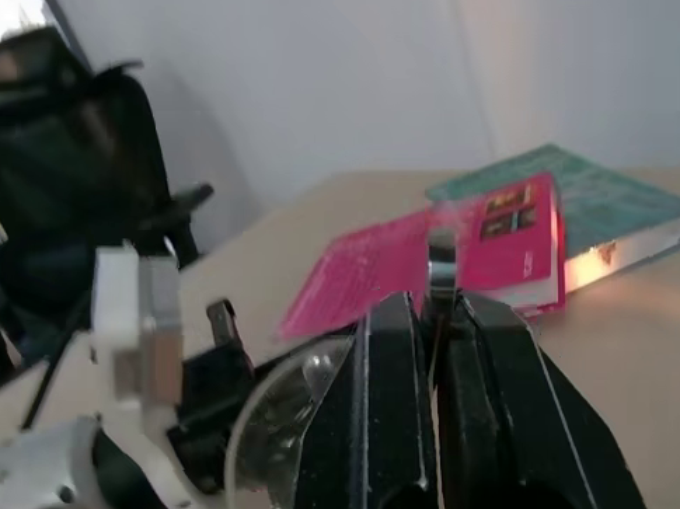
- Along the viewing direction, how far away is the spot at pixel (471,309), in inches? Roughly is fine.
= 3
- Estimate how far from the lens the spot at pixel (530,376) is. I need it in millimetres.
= 66
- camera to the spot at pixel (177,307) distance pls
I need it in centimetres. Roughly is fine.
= 22
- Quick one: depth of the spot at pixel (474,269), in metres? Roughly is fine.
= 0.40
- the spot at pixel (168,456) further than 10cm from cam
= Yes
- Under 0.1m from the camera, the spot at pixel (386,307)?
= Yes
